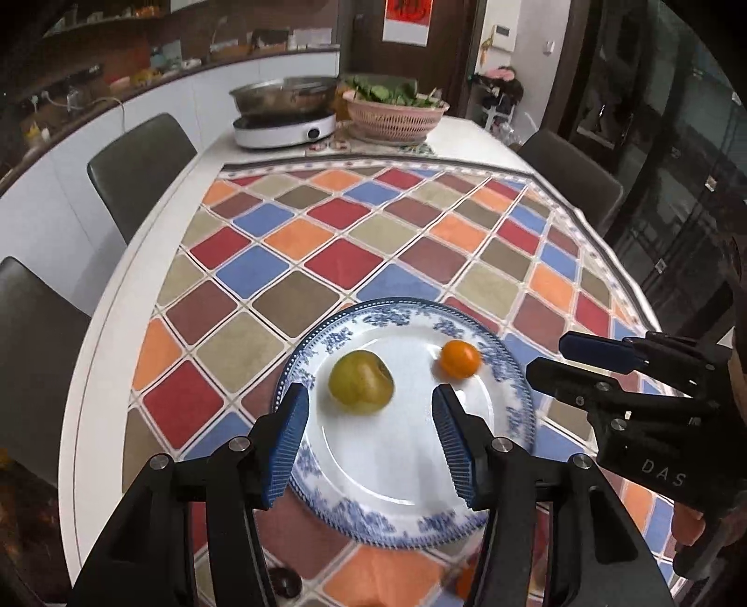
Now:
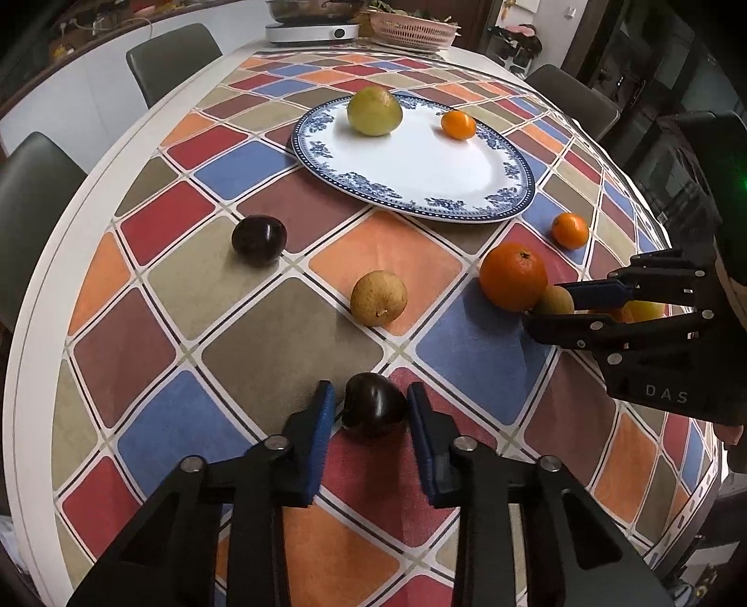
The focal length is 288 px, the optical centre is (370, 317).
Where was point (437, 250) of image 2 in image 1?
[426, 562]
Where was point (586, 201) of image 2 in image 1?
hidden
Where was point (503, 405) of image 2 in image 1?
out of view
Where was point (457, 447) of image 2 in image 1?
on the gripper
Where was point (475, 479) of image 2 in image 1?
on the gripper
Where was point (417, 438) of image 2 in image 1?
on the gripper
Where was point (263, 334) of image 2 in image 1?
out of view
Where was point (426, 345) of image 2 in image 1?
out of view
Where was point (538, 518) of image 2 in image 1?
on the gripper
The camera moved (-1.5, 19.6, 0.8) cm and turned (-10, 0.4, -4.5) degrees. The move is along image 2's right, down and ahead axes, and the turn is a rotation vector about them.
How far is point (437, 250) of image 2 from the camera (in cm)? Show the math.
In image 1: (426, 562)
Lens distortion: too large to triangulate
Depth ≈ 17.3 cm
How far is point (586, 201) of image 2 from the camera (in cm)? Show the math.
In image 1: hidden, so can't triangulate
Depth ≈ 24.6 cm
